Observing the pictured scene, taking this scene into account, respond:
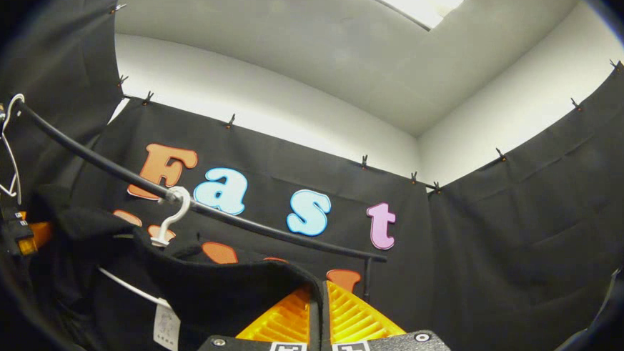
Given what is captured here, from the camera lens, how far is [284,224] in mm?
1018

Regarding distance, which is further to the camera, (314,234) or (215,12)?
(215,12)

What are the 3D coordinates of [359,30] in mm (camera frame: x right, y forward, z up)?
(458, 1764, 1584)

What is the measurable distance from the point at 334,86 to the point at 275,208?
6.510 feet

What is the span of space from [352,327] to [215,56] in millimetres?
2733

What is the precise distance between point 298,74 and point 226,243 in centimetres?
222.4

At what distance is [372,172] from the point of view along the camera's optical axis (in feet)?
4.455

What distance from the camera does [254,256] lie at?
34.35 inches

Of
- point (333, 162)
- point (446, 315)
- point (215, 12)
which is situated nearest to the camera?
point (446, 315)

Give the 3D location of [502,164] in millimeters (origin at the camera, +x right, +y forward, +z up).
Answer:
(1157, 1043, 68)

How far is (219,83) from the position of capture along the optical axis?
6.398ft

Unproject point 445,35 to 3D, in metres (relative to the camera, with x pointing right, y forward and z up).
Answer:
(1.298, 1.544, 1.541)

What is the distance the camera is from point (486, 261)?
831mm

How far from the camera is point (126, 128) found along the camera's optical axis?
3.066 feet

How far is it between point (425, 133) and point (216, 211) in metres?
2.895

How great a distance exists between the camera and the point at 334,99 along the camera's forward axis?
100.69 inches

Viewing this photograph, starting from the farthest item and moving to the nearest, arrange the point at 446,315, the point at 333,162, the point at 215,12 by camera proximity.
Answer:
the point at 215,12, the point at 333,162, the point at 446,315

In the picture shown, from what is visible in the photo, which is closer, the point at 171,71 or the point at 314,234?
the point at 314,234

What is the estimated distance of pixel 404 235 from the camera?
3.762 feet

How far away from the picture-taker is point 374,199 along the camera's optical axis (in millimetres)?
1243

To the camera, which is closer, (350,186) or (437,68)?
(350,186)

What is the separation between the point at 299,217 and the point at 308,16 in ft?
6.757

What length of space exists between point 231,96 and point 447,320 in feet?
8.224
